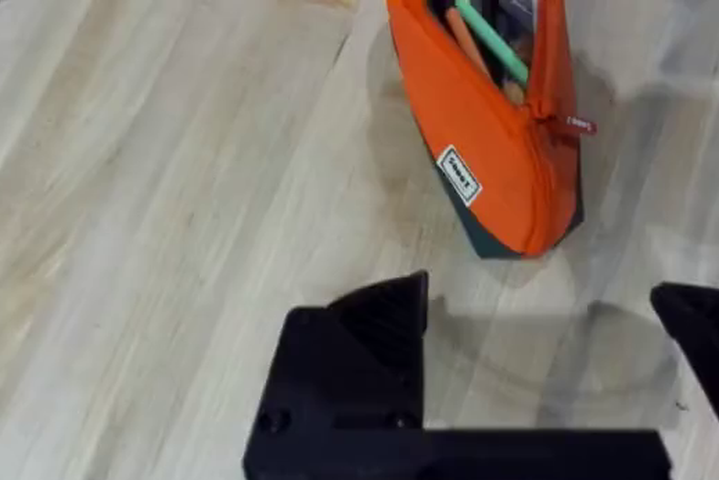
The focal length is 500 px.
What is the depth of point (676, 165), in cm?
35.5
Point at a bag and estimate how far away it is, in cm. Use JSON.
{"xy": [489, 139], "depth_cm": 29.1}
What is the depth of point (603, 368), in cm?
33.2
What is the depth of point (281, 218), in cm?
37.5
